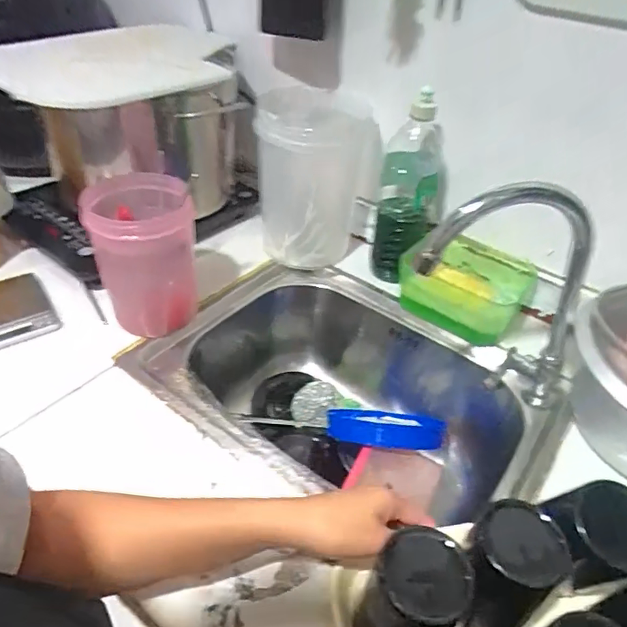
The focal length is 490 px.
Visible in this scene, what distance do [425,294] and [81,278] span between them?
481 millimetres

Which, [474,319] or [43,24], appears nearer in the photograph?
[474,319]

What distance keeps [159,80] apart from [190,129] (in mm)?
85

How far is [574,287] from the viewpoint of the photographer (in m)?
0.504

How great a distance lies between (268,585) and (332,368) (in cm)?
45.3

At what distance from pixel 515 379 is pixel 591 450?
0.115 m

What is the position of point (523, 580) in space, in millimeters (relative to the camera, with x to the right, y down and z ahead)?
(141, 179, 332)

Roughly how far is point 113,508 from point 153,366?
261 millimetres

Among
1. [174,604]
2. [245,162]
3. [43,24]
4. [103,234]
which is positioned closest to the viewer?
[174,604]

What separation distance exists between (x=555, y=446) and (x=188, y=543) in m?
0.395

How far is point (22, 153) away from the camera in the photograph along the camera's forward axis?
83.0 cm

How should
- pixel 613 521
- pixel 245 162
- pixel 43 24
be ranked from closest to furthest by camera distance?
pixel 613 521
pixel 43 24
pixel 245 162

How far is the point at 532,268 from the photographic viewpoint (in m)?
0.693

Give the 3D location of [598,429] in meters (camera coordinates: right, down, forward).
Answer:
(0.314, 0.127, 0.545)

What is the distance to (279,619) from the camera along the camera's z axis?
1.305 ft

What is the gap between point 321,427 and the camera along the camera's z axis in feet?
2.445

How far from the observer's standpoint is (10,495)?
31.1 centimetres

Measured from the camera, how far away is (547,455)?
535 millimetres

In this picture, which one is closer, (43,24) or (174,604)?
(174,604)

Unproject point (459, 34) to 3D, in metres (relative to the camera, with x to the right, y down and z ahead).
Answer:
(0.178, -0.339, 0.600)

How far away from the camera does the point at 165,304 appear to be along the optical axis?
611 millimetres

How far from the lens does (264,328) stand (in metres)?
0.894

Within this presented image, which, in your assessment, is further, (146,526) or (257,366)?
(257,366)
